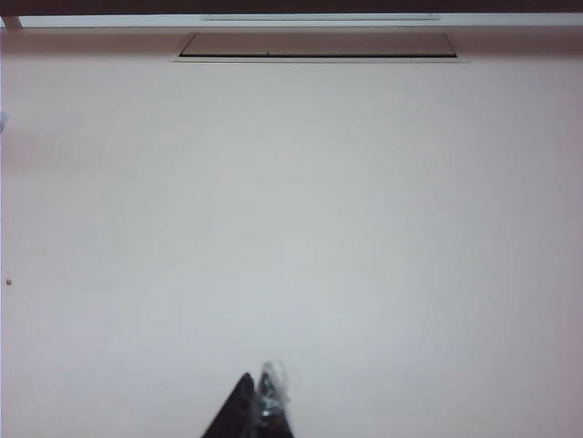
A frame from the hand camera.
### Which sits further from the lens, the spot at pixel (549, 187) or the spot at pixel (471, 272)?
spot at pixel (549, 187)

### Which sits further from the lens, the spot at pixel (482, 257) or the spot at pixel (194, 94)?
spot at pixel (194, 94)

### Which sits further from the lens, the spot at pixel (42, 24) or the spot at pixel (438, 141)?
spot at pixel (42, 24)

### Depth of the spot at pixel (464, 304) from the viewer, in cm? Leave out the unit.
25.1

